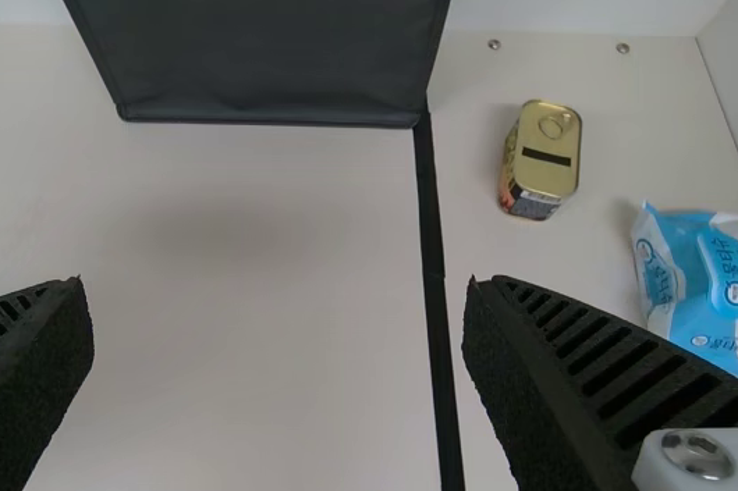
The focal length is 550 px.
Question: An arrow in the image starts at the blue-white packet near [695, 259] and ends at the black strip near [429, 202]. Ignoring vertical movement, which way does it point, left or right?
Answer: Left.

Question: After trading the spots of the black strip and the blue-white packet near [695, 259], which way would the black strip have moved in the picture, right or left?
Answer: Right.

